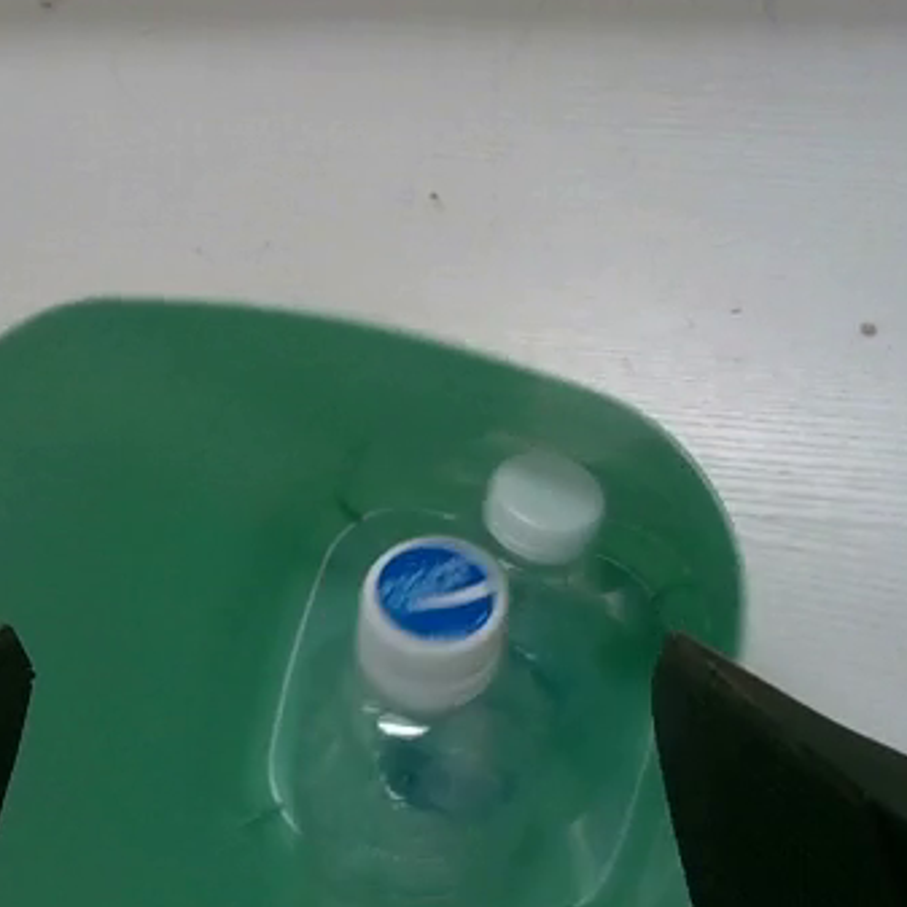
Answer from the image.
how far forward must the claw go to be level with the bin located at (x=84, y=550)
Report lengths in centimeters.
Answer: 12.1 centimeters
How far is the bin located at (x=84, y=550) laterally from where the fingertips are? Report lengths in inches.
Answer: left 3.4 inches
